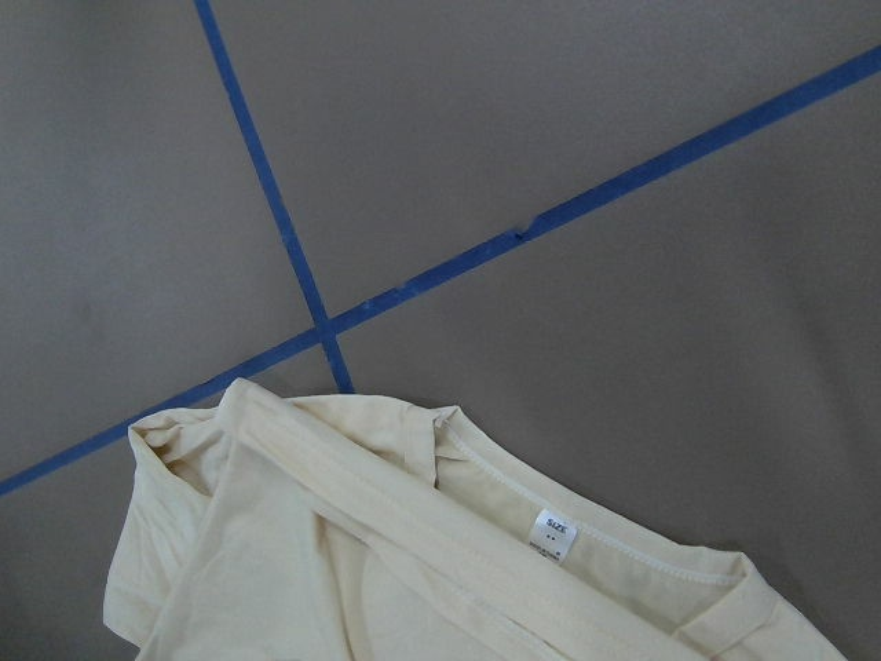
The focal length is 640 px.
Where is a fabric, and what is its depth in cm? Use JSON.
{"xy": [322, 526], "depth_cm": 37.3}
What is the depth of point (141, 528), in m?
0.423
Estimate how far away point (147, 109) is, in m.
0.422
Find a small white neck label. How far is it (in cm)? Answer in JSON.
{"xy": [552, 536], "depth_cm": 32.0}
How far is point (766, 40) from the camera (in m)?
0.275
